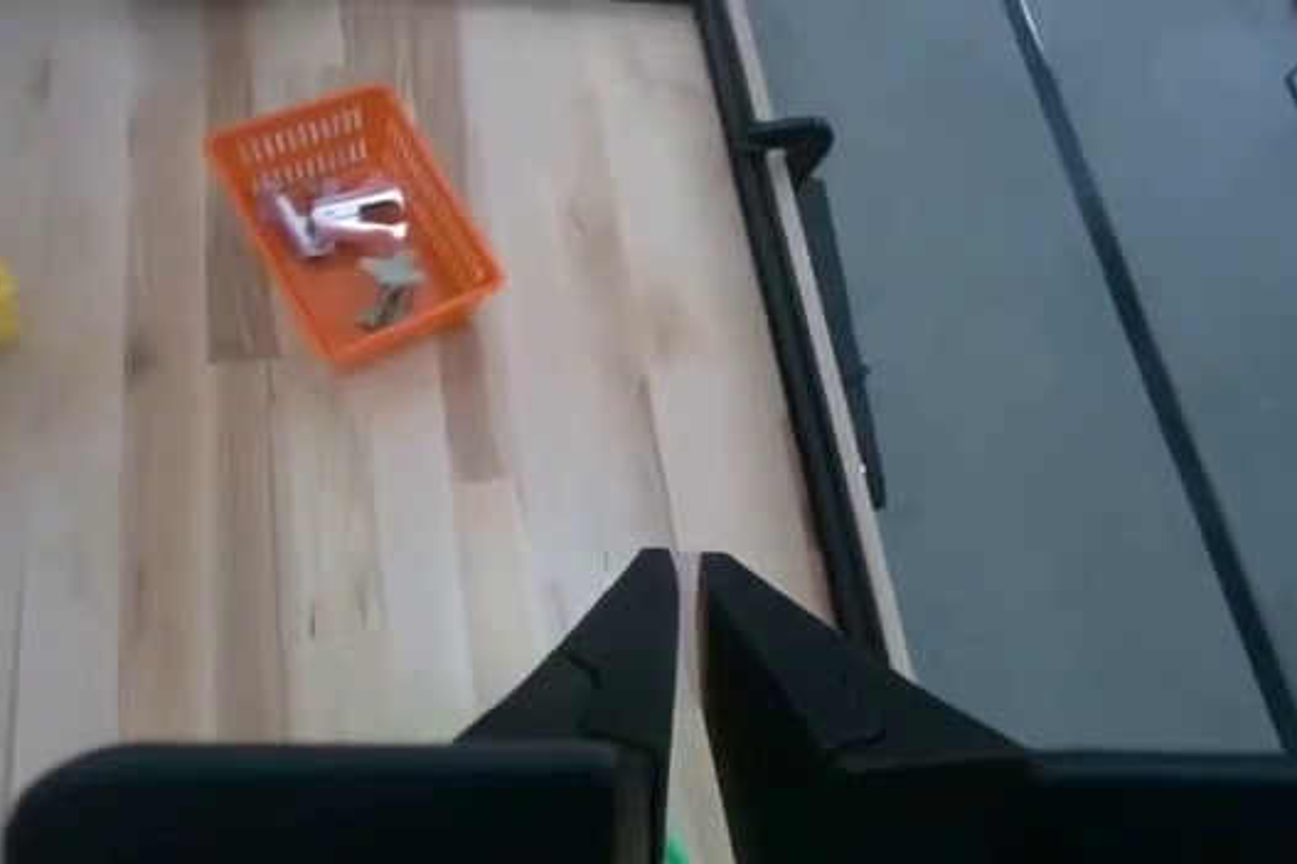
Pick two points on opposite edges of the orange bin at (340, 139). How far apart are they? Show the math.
Actual size: about 11.8 cm
Edge pixels: (268, 265), (437, 168)
Size in pixels = sqrt((437 - 268)^2 + (265 - 168)^2) = 195 px
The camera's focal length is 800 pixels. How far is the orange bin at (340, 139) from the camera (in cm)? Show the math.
Depth = focal length * actual size / size in pixels = 800 * 11.8 / 195 = 48.4 cm
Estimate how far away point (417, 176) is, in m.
0.489
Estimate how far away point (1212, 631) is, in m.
1.614
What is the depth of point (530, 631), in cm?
45.5
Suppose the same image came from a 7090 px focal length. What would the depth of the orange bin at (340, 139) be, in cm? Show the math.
Depth = focal length * actual size / size in pixels = 7090 * 11.8 / 195 = 429.0 cm
